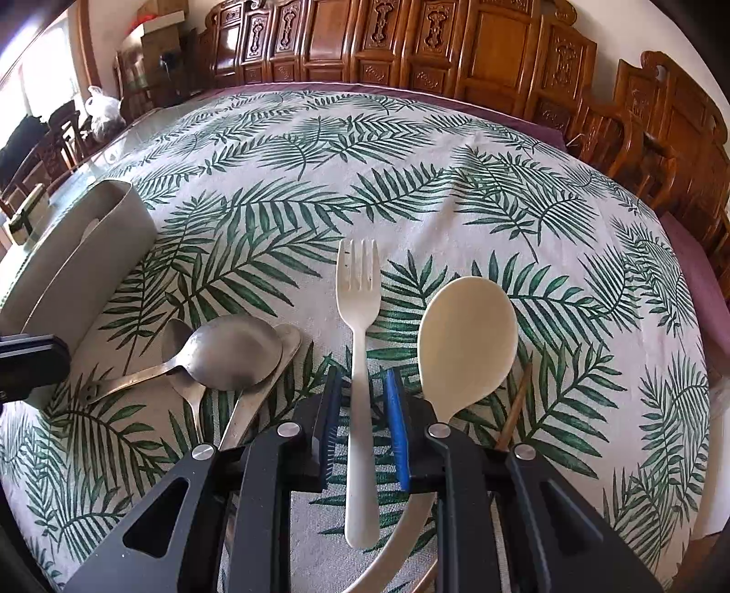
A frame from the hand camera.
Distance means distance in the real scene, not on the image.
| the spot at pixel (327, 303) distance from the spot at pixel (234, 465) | 0.102 m |
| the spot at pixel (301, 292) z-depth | 0.156 m |
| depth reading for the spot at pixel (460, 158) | 0.250 m |
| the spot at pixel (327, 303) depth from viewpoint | 0.152 m |
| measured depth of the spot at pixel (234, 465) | 0.062 m |
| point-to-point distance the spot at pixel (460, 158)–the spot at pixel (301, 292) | 0.220 m |
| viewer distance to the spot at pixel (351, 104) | 0.355 m |
